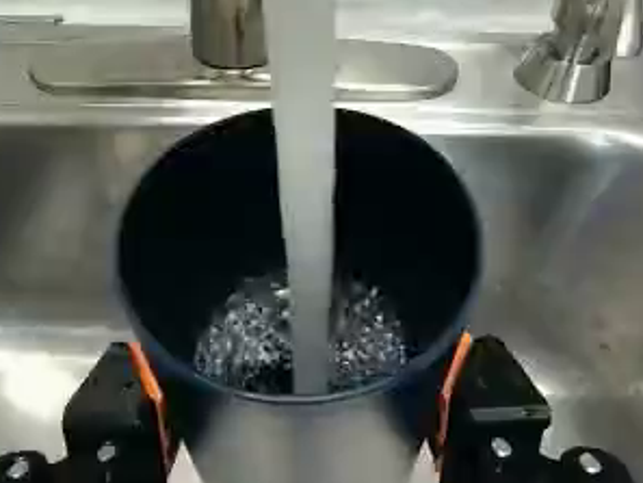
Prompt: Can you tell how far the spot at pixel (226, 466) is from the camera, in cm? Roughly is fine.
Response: about 11 cm

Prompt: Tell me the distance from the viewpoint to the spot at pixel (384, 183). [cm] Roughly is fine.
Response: about 15 cm

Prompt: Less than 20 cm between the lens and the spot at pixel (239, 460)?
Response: yes

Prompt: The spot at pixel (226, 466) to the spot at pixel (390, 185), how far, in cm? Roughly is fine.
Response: about 8 cm

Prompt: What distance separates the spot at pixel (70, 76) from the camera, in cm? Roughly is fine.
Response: about 30 cm

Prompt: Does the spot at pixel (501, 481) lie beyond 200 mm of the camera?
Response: no

